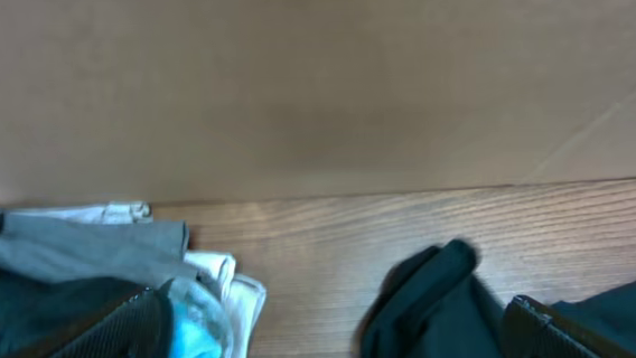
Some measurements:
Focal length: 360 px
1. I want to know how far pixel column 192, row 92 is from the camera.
225 mm
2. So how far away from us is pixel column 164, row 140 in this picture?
281 mm
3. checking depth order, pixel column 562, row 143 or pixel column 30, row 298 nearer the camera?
pixel column 30, row 298
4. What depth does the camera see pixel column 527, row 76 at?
219 mm
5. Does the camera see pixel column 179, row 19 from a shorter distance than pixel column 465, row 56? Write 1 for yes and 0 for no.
1
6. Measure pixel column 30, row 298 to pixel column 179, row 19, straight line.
230 mm
